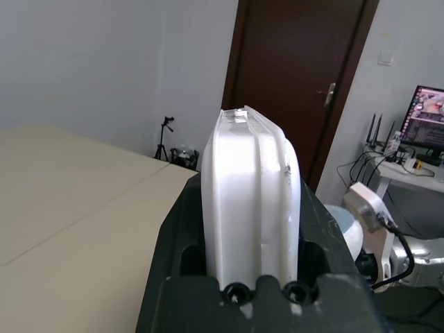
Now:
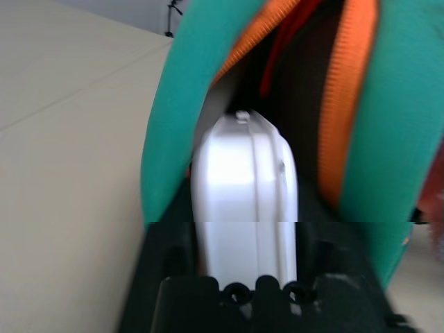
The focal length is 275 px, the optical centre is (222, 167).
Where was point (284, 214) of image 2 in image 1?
moved
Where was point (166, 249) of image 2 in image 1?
on the gripper
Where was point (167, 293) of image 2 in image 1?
on the gripper
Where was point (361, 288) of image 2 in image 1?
on the gripper
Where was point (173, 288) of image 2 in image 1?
on the gripper
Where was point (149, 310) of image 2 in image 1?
on the gripper
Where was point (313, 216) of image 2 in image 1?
on the gripper
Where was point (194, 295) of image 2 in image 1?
on the gripper
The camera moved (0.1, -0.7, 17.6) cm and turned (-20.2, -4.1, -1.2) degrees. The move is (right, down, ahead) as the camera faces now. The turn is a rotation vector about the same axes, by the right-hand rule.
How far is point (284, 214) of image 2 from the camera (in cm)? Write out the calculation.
Same point in image 1: it moved, so can't triangulate
Depth ~ 8.4 cm
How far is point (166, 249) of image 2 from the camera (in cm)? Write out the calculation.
Same point in image 1: it moves with the camera, so can't triangulate
Depth ~ 7.6 cm
